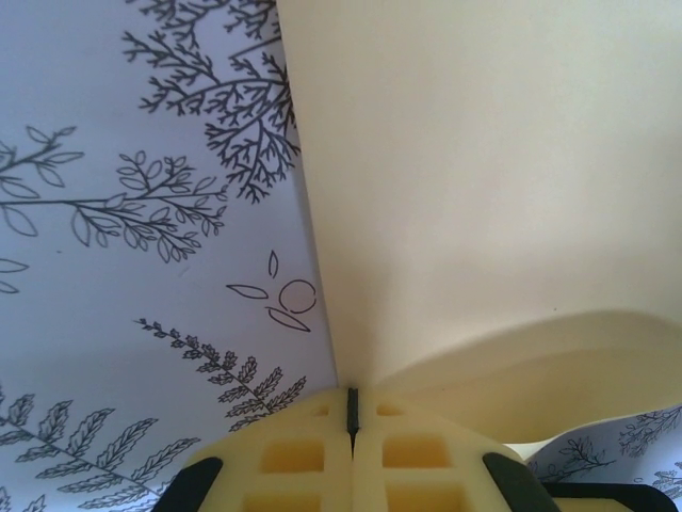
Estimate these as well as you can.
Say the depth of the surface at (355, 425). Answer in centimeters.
Maybe 7.3 centimeters.
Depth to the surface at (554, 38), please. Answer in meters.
Approximately 0.078 meters.
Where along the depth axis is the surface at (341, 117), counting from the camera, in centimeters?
The surface at (341, 117) sits about 7.2 centimeters away.
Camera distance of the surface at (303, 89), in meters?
It's about 0.068 meters away.
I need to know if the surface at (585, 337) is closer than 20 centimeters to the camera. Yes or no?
Yes
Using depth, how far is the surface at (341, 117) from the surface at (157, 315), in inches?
approx 1.9 inches
